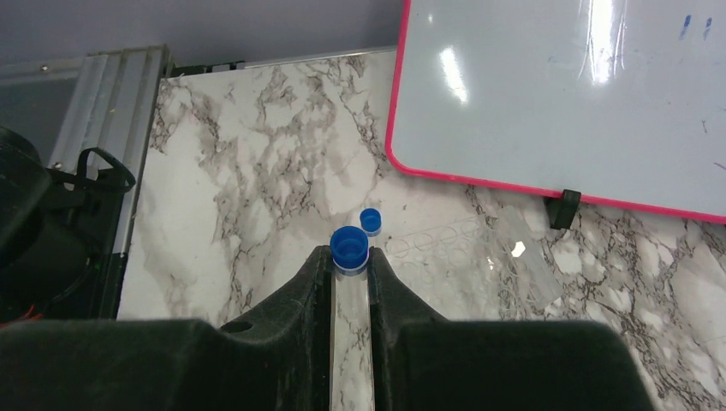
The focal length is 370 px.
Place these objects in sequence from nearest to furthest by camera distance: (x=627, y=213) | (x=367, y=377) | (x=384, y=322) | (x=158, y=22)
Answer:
(x=384, y=322) → (x=367, y=377) → (x=627, y=213) → (x=158, y=22)

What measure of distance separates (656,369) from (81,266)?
1.411 ft

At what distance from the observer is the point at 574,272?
294 millimetres

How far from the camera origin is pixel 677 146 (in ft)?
0.914

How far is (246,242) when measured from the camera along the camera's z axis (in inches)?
12.33

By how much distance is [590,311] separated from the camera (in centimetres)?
27.8

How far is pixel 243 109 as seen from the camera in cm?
39.7

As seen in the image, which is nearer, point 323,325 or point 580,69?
point 323,325

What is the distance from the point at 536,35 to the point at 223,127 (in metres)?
0.300

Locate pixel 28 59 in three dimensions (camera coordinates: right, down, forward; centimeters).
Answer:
(-40.3, -17.8, 44.0)

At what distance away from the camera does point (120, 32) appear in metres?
0.434

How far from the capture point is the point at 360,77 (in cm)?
42.0

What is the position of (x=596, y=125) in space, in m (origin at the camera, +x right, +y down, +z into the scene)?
(0.180, -0.064, 0.286)

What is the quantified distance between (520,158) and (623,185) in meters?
0.082

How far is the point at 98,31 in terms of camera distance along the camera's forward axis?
428mm

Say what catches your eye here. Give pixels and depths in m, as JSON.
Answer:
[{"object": "blue-capped vial", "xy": [349, 247], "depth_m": 0.127}]

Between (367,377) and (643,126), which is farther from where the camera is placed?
(643,126)

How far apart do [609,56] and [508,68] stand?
72mm
